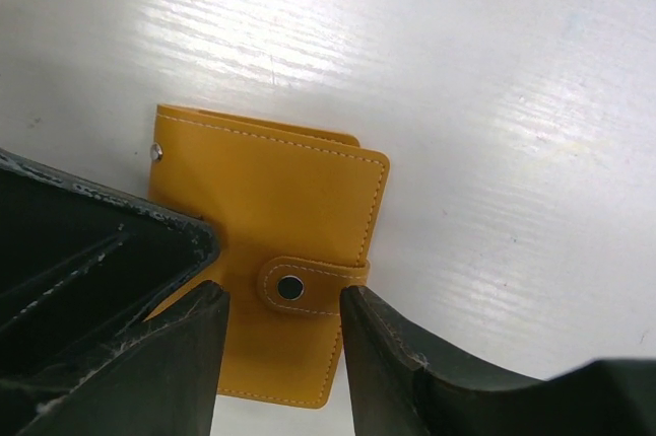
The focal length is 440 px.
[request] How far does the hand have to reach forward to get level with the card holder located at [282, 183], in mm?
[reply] 28 mm
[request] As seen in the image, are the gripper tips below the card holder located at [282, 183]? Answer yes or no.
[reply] Yes
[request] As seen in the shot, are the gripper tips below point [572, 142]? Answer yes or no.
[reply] Yes
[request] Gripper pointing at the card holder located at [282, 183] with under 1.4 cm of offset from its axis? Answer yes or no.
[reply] No
